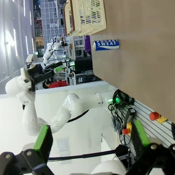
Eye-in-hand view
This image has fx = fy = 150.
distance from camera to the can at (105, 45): 28.4 inches
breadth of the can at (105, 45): 2.0 inches
